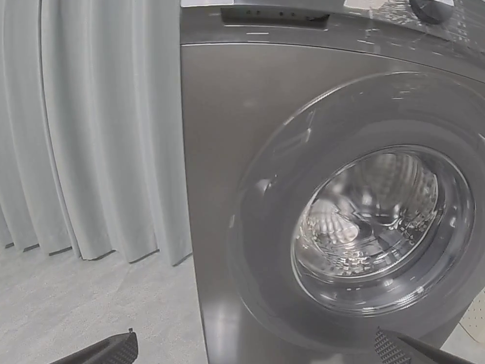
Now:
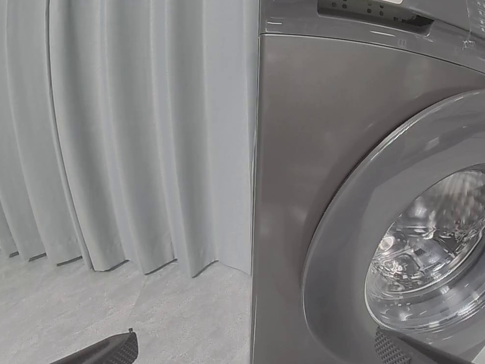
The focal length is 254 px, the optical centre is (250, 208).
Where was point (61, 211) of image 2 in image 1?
[53, 204]
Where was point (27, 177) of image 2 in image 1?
[22, 172]
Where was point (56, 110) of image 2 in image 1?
[48, 110]
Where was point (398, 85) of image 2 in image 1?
[302, 79]
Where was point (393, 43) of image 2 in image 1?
[296, 41]
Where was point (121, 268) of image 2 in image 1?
[108, 257]
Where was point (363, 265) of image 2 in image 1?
[285, 248]
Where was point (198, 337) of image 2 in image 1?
[172, 321]
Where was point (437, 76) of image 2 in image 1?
[342, 67]
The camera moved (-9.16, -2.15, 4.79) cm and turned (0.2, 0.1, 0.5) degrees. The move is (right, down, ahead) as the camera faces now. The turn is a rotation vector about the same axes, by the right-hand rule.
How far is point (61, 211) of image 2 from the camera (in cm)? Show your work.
Match in image 1: (53, 204)
Lens distortion: too large to triangulate
Depth ≈ 85.7 cm
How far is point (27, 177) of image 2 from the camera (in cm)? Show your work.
Match in image 1: (22, 172)
Lens distortion: too large to triangulate
Depth ≈ 75.2 cm
